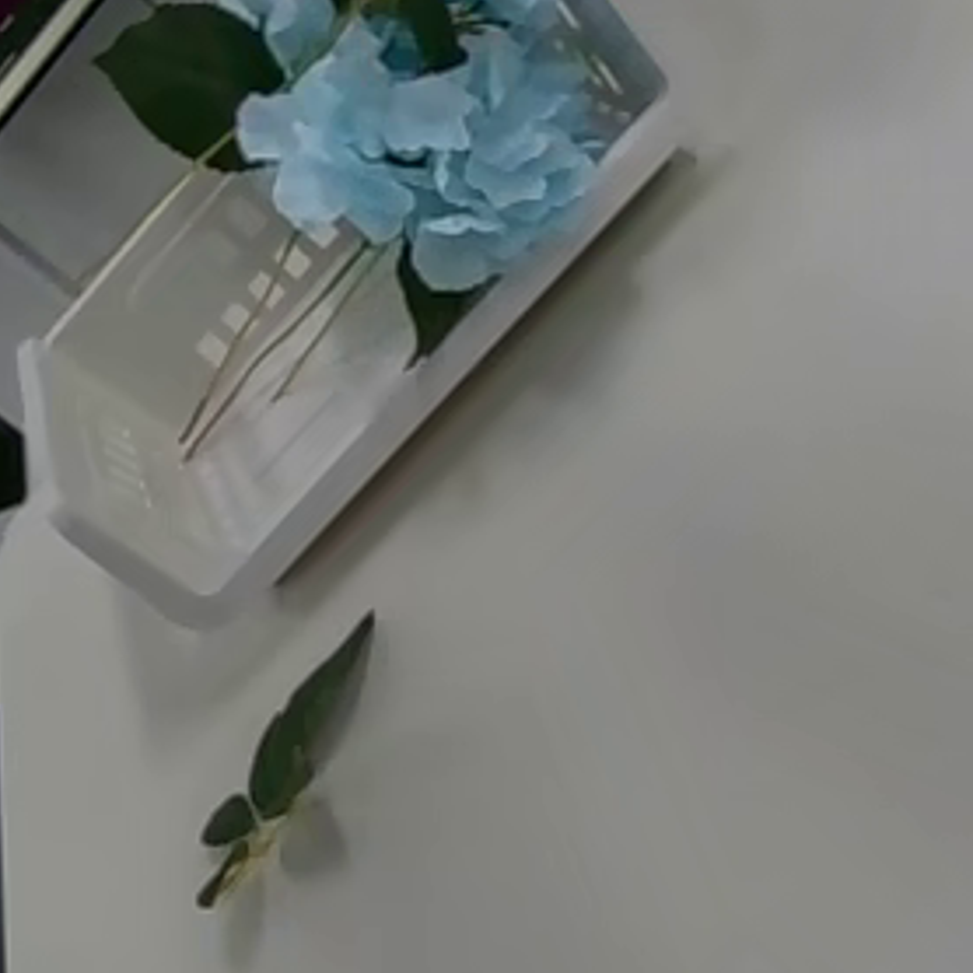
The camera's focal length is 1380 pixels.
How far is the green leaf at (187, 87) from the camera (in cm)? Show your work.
True size ≈ 7.0 cm
Endpoints: (157, 133), (232, 20)
Size in pixels = √((232 − 157)² + (133 − 20)²) = 136 px
Distance = focal length × true size ÷ size in pixels = 1380 × 7.0 ÷ 136 = 71.0 cm
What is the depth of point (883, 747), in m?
0.401
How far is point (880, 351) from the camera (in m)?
0.495
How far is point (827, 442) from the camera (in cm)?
48.7
